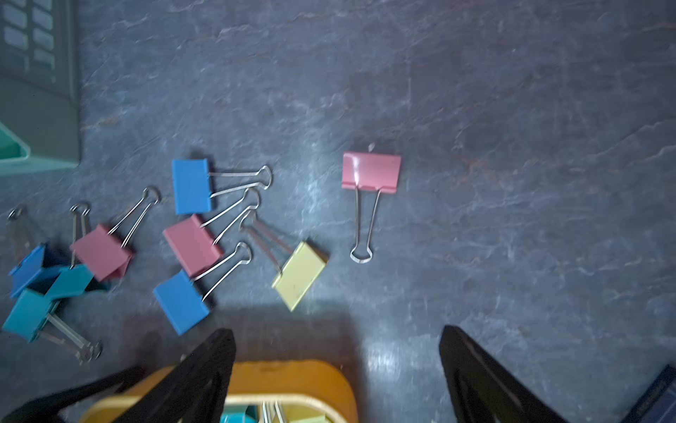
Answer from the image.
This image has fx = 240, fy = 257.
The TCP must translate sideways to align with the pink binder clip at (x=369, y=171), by 3.1 centimeters right.
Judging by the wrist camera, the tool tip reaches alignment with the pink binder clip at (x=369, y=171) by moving up.
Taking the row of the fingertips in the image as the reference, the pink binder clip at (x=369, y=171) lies above it.
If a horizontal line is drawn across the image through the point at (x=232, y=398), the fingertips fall above it.
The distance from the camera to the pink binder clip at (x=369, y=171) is 21.4 centimeters.
